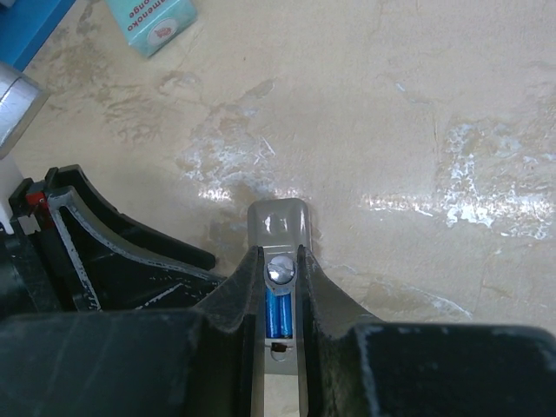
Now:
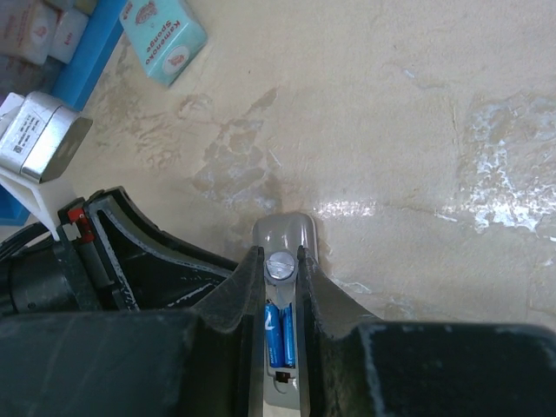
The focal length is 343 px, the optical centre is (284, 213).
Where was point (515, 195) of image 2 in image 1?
[478, 198]
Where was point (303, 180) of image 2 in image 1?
[297, 170]
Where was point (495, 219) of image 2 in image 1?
[462, 216]
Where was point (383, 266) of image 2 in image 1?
[369, 250]
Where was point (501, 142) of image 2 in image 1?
[471, 155]
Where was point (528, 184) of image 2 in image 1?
[488, 191]
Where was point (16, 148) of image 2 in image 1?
moved
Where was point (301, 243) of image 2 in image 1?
[299, 228]
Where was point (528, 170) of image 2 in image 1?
[489, 180]
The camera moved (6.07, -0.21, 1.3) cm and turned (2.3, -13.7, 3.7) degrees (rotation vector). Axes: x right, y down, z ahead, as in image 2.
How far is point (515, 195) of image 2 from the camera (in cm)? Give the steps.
Same point in image 1: (478, 198)
Lens distortion: small
With the camera's turn undone = (478, 198) rotated by (-2.3, 13.7, -3.7) degrees = (604, 192)
Shift in x = 604 - 515 = 89 px
Pixels from centre = 604 - 284 = 320 px
Depth = (focal length * move right - pixels from centre * move ahead) / shift = (343 * 6.07 - 320 * 1.3) / 89 = (2082.01 - 416) / 89 = 1666.01 / 89 = 18.7 cm
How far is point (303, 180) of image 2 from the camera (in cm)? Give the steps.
Same point in image 1: (297, 170)
Lens distortion: small
With the camera's turn undone = (297, 170) rotated by (-2.3, 13.7, -3.7) degrees = (379, 179)
Shift in x = 379 - 303 = 76 px
Pixels from centre = 379 - 284 = 95 px
Depth = (focal length * move right - pixels from centre * move ahead) / shift = (343 * 6.07 - 95 * 1.3) / 76 = (2082.01 - 123.5) / 76 = 1958.51 / 76 = 25.8 cm
